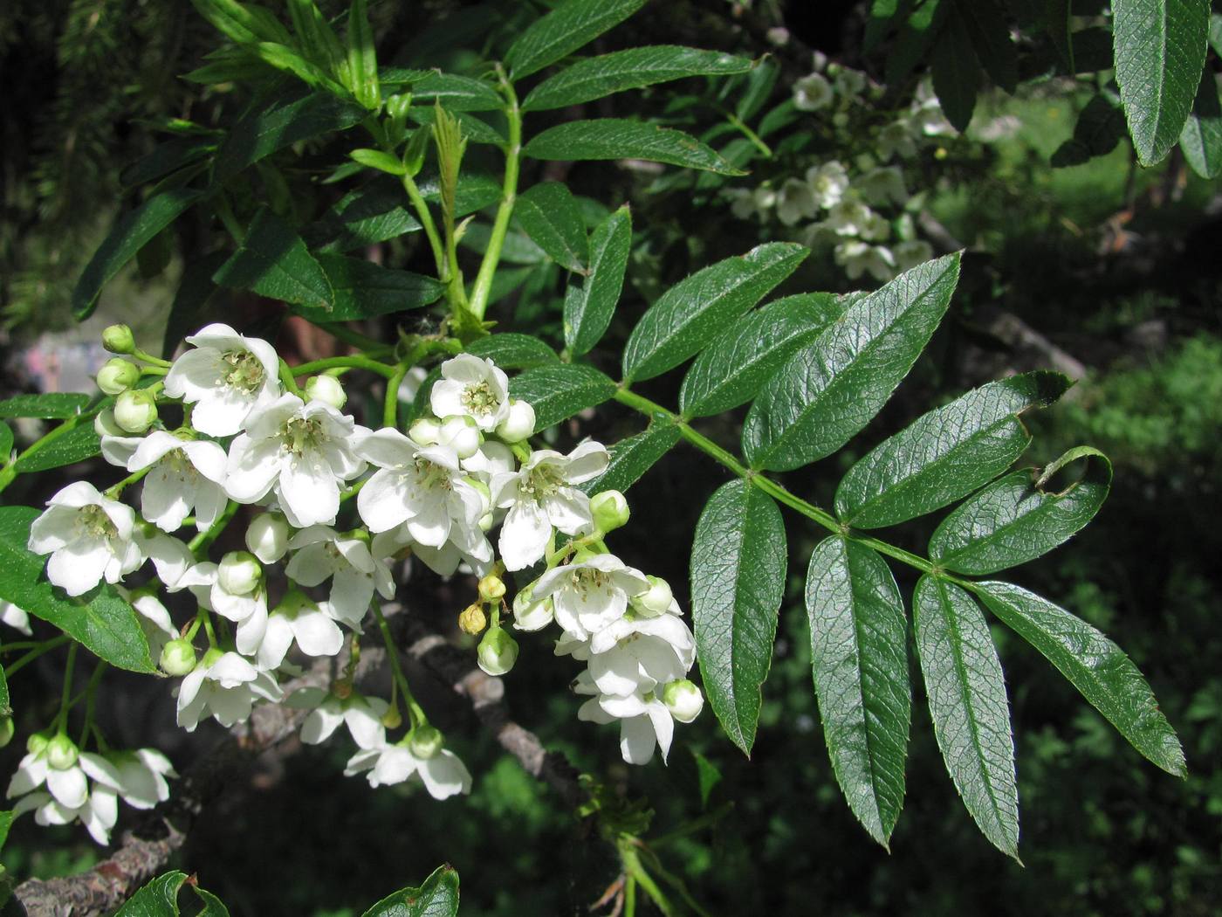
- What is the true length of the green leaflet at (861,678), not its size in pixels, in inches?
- close to 1.4 in
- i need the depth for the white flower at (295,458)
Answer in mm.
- 164 mm from the camera.
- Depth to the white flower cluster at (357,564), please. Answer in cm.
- Its depth is about 17.3 cm.
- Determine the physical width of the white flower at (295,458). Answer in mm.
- Close to 16 mm.
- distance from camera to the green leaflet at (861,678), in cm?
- It's 16.7 cm away.
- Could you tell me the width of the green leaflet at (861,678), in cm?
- That'd be about 1.1 cm.
